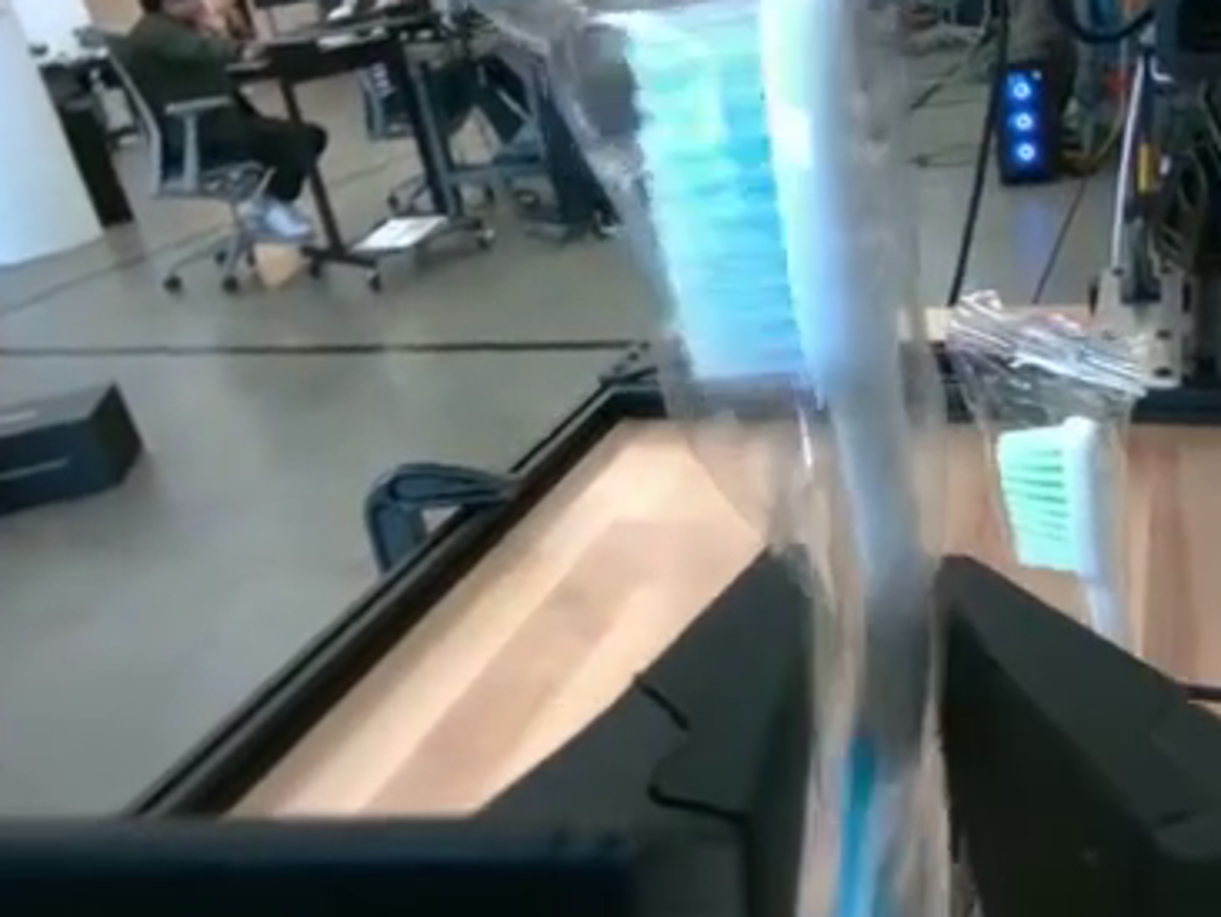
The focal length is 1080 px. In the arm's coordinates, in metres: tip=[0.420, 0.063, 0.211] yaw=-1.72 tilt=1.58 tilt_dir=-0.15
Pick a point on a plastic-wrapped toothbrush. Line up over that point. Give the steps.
Plastic-wrapped toothbrush: pixel (762, 168)
Where the gripper would land: (870, 595)
Error right in the picture ≈ -0.006 m
Error up in the picture ≈ 0.002 m
Picture right, in the arm's axes = (cos(yaw), sin(yaw)) = (cos(-1.72), sin(-1.72)) = (-0.149, -0.989)
Picture up, in the arm's axes = (-sin(yaw), cos(yaw)) = (0.989, -0.149)
Move = error right × picture right + error up × picture up = -0.006 × (-0.149, -0.989) + 0.002 × (0.989, -0.149) = (0.003, 0.006) m
Target = tip + move = (0.420, 0.063) + (0.003, 0.006) = (0.423, 0.069) m
Length of the move = √(0.003² + 0.006²) = 0.007 m
Already lined up (within 0.02 m)? 0.007 < 0.02, so yes
